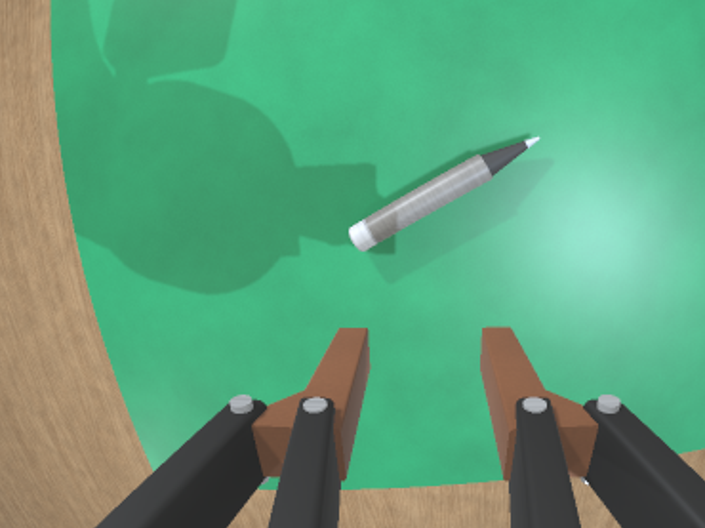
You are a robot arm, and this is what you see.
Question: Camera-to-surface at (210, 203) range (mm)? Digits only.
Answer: 203

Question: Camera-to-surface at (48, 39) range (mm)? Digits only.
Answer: 1119

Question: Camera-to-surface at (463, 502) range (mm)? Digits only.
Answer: 1341

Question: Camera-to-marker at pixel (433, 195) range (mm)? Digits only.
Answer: 178

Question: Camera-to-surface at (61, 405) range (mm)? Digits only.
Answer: 1465

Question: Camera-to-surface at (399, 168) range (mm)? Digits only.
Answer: 188

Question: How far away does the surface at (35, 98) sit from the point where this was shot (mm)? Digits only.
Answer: 1172

